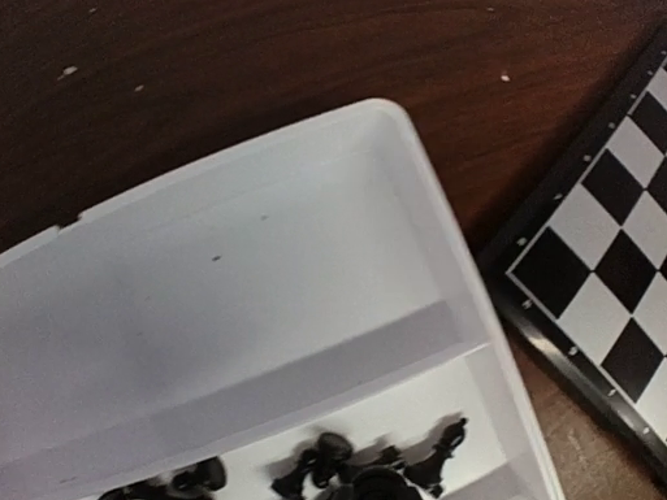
Work out how far pixel x=4, y=140 is from the camera's viewpoint. Roughly is fine. Tell me briefly.
=> Estimated at 205 millimetres.
For the log: distance between pixel x=603, y=446 and pixel x=4, y=140? Roughly is fine. Tell me briefly.
=> Just about 372 millimetres.
Quick one: pixel x=328, y=43 nearer the lens than pixel x=603, y=446? True or false?
=> false
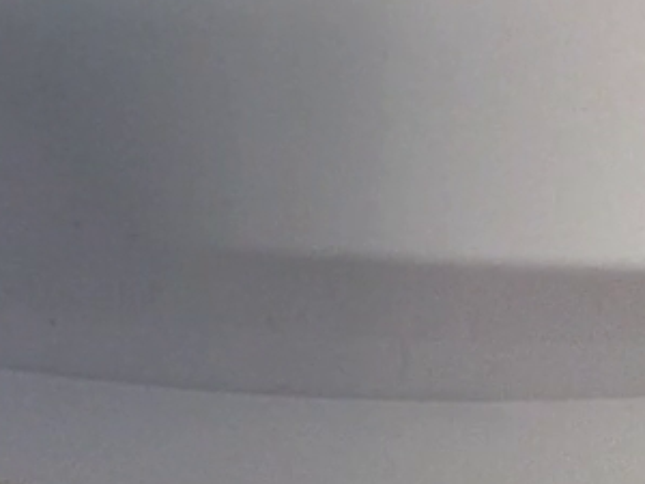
Work out how far pixel x=147, y=237 is from the camera's viewpoint. Roughly is fine. Tell me briefly.
=> Estimated at 92 millimetres.
For the log: distance between pixel x=276, y=338 and pixel x=568, y=267? Roughly is fine. Tell me briefly.
=> Just about 42 millimetres.
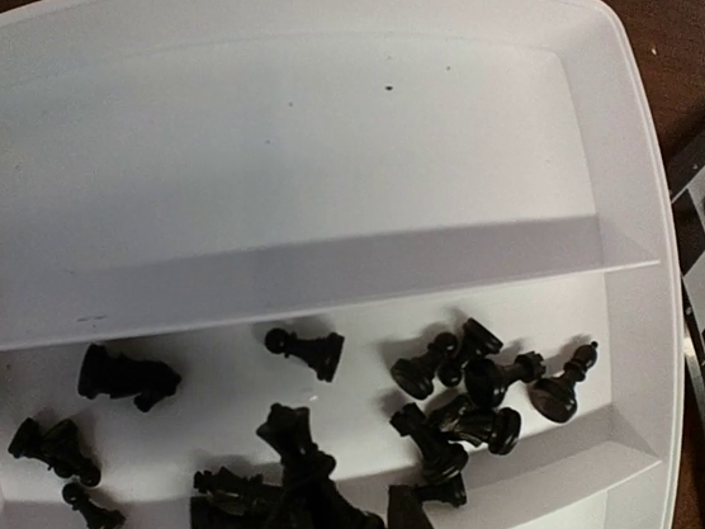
Work out how far pixel x=416, y=387 is from the camera's viewpoint. Roughly is fine. Tell me briefly.
=> Estimated at 131 millimetres.
For the log: distance between pixel x=637, y=457 and pixel x=543, y=165? Roughly is fine. Tell me briefly.
=> Just about 126 millimetres.
